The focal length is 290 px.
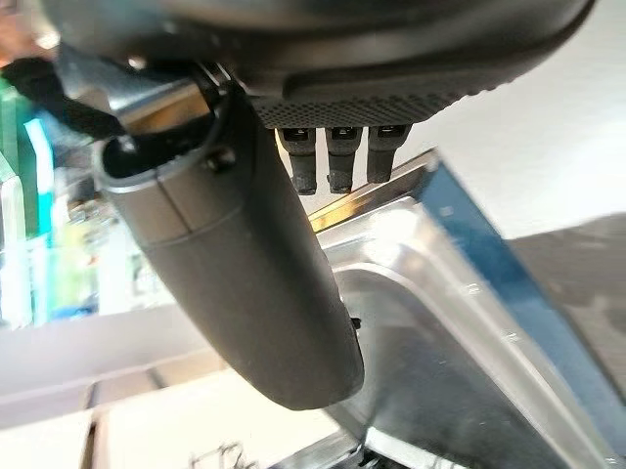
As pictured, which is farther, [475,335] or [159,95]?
[475,335]

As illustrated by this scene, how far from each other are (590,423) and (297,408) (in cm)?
29.2

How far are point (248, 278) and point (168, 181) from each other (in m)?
0.03

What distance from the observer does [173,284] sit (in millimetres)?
66

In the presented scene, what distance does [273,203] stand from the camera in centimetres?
6.3

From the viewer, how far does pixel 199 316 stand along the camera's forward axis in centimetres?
7.1

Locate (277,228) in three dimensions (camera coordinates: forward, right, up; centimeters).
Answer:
(6.4, -0.7, 0.4)

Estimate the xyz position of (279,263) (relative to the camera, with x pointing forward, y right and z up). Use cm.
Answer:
(6.6, -0.7, -0.4)

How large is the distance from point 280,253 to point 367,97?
0.04 metres

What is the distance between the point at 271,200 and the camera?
6.2cm

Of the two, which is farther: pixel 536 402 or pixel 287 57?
pixel 536 402

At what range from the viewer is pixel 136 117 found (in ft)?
0.17

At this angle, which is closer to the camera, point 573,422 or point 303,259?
point 303,259

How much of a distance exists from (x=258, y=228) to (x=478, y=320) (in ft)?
0.68

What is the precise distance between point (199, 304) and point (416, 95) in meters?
0.07

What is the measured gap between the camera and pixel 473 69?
5.2 centimetres

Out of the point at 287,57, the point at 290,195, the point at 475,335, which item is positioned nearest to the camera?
the point at 287,57

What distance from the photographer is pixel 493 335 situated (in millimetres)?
213

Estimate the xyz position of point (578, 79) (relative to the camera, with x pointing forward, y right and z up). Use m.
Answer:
(0.250, 0.228, 0.141)

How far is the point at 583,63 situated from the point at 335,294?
1.054ft

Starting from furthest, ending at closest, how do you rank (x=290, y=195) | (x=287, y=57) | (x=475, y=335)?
(x=475, y=335)
(x=290, y=195)
(x=287, y=57)

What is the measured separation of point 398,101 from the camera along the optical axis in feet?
0.21

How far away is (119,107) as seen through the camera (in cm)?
5.0
